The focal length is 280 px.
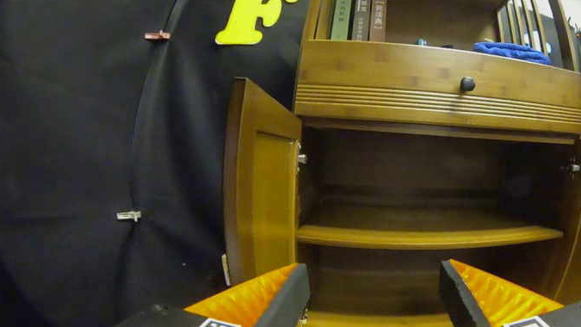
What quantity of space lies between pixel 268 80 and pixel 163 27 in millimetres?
550

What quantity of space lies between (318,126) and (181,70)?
2.436ft

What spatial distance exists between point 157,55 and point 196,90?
25.1 cm

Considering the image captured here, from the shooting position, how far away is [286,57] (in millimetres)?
900

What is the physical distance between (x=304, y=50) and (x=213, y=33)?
0.673m

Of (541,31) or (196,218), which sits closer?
(541,31)

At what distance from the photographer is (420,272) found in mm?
736

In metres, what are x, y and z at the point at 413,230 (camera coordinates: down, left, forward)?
(0.156, -0.233, 0.491)

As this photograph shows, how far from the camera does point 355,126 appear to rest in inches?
16.94

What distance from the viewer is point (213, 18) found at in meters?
0.937

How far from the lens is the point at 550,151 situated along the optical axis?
1.292ft

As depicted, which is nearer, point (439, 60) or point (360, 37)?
point (439, 60)

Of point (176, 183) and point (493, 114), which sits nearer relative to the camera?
point (493, 114)

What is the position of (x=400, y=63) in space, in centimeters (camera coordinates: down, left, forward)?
(-19.2, -17.8, 40.4)

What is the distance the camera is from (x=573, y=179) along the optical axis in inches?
12.11

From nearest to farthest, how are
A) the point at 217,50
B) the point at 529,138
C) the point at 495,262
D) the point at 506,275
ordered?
the point at 529,138
the point at 506,275
the point at 495,262
the point at 217,50

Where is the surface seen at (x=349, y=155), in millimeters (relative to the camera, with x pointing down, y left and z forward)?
(-27, -176, 804)

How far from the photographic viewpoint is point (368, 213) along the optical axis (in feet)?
2.153

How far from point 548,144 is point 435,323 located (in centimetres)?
54.9

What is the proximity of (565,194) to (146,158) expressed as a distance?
1.213m

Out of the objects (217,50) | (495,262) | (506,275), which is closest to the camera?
(506,275)

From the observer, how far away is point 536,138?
13.19 inches

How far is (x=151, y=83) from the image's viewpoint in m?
0.909
